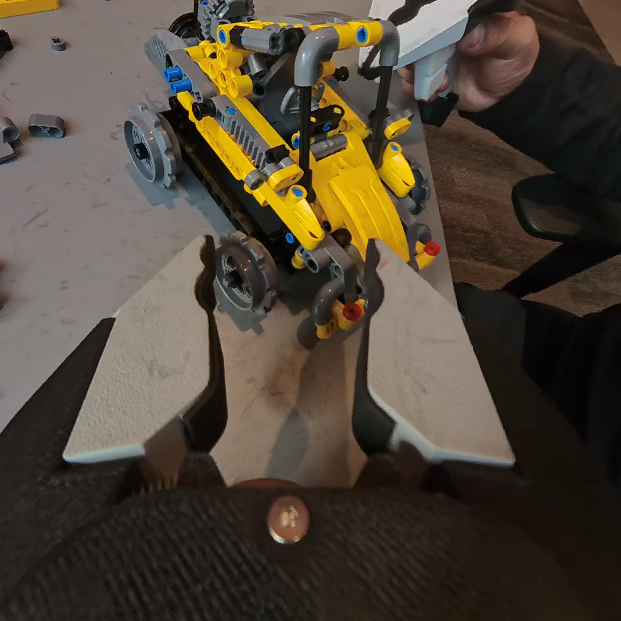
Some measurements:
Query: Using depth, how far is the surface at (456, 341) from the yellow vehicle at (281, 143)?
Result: 0.108 metres
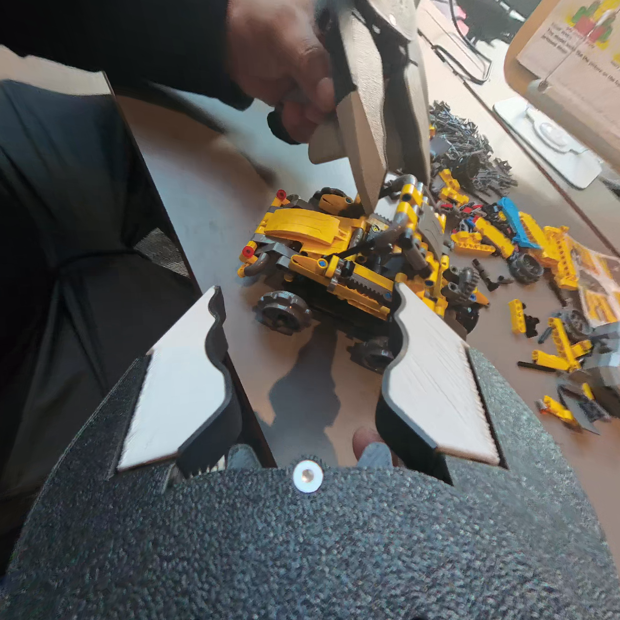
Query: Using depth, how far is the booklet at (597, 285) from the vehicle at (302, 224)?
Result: 0.427 metres
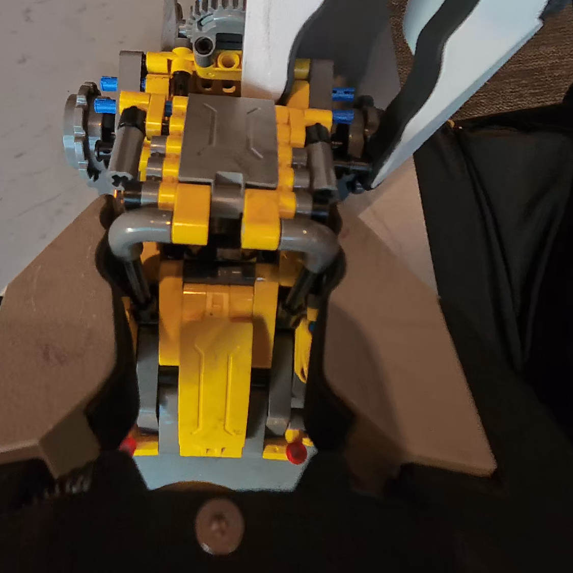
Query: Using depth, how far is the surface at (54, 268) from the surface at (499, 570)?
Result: 0.093 metres
